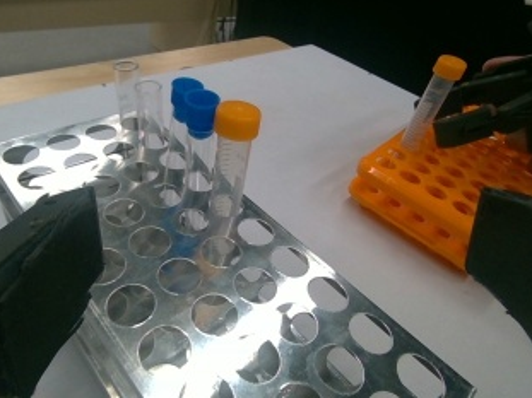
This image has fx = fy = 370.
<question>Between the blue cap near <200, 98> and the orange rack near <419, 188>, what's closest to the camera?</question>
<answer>The blue cap.</answer>
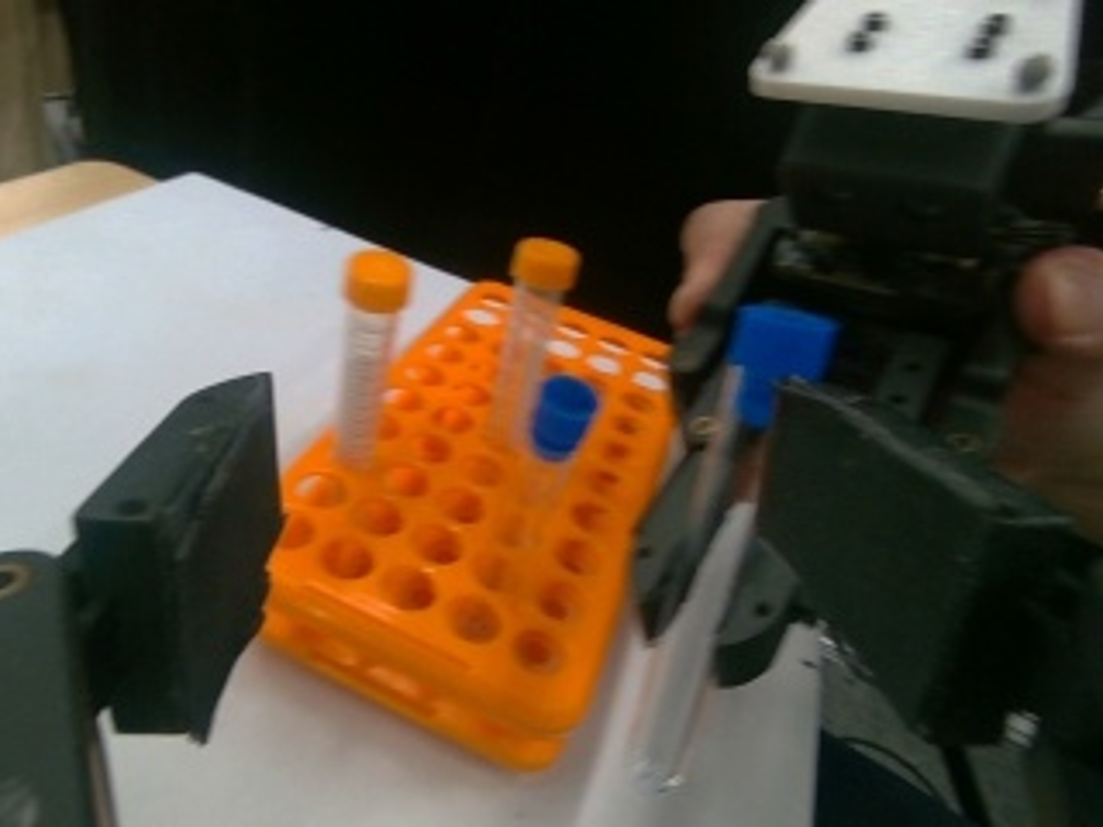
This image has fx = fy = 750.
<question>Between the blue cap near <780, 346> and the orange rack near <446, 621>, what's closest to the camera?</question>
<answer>The blue cap.</answer>
